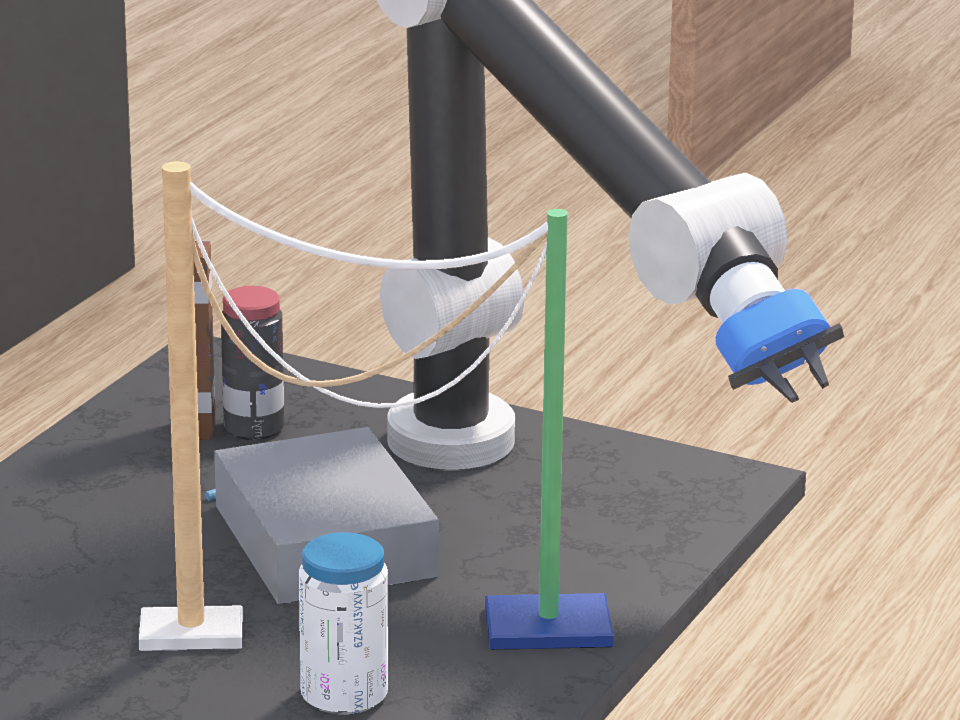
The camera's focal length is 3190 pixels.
the box @ [320, 500] ↔ the jar @ [343, 623] distance (m): 0.29
the jar @ [343, 623] depth value (m): 2.69
the box @ [320, 500] z-depth (m): 2.97
the spot at pixel [279, 421] depth (m): 3.22
the spot at pixel [771, 232] depth value (m): 2.86
farther of the spot at pixel [584, 407] and the spot at pixel [430, 577]: spot at pixel [584, 407]
